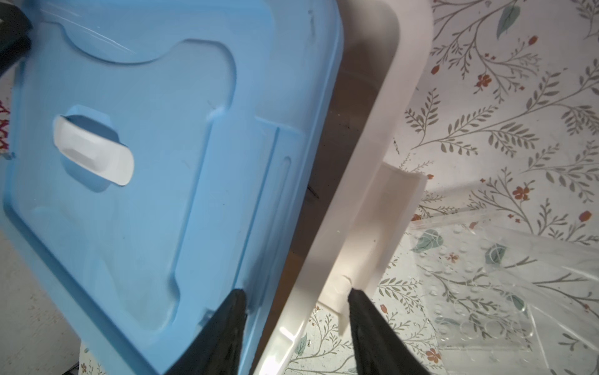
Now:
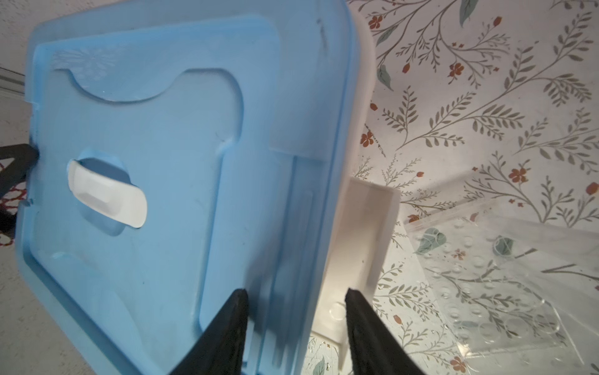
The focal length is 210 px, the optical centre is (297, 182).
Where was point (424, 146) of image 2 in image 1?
[439, 150]
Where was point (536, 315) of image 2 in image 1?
[512, 321]
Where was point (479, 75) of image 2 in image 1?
[504, 90]
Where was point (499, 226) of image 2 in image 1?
[497, 236]
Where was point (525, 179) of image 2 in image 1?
[527, 198]
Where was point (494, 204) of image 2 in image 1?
[493, 216]
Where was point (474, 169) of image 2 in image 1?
[481, 180]
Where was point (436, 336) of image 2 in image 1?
[417, 328]
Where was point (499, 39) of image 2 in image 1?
[531, 58]
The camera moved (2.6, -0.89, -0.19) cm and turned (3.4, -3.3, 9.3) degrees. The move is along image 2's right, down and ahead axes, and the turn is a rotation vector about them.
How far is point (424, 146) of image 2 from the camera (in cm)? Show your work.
In image 1: (439, 150)
Lens distortion: small
With the camera's turn undone = (439, 150) rotated by (-3.4, 3.3, -9.3) degrees = (449, 137)
Parallax in x = 449 - 424 = 25 px
Pixels from centre = 449 - 297 = 152 px
Depth = (focal length × move right - pixels from centre × move ahead) / parallax = (210 × 2.6 - 152 × (-0.19)) / 25 = (546 - (-28.88)) / 25 = 574.88 / 25 = 23.0 cm
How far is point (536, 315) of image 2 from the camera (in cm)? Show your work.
In image 1: (512, 321)
Lens distortion: small, but non-square pixels can throw off triangulation
Depth by eye ≈ 18.7 cm
